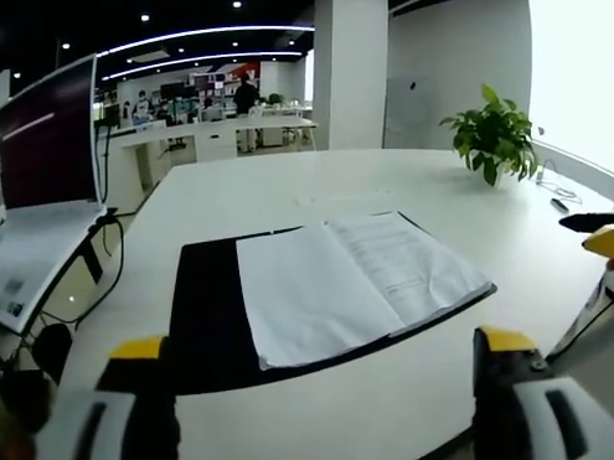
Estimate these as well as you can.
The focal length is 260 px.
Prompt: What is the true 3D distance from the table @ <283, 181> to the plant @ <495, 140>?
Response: Approximately 75.8 cm.

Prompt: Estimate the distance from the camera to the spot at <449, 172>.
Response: Maybe 94.5 cm.

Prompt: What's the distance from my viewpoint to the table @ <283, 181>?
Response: 81.9 cm from the camera.

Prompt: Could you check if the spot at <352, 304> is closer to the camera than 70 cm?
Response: Yes.

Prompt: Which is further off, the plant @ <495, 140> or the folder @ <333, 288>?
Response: the plant

